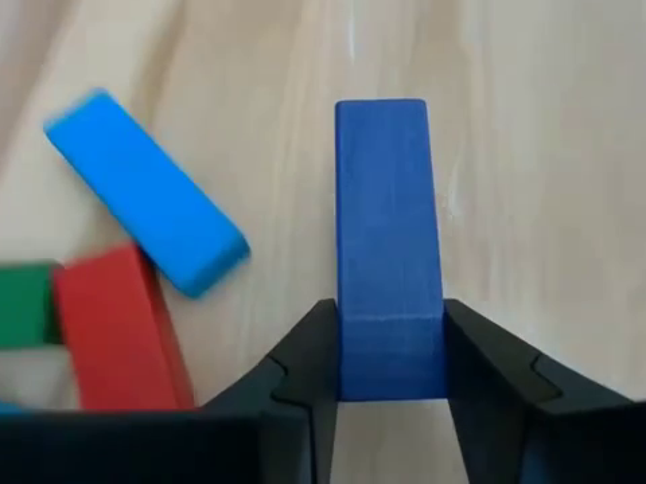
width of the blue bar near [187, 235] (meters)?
Best guess: 0.024 m.

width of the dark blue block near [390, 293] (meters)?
Best guess: 0.023 m.

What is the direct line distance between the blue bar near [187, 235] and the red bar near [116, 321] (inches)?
~1.2 in

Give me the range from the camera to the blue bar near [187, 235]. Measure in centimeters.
Looks like 12.8 cm.

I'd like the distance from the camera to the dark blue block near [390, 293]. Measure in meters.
I'd say 0.098 m.

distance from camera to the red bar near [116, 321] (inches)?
It's about 4.7 in away.

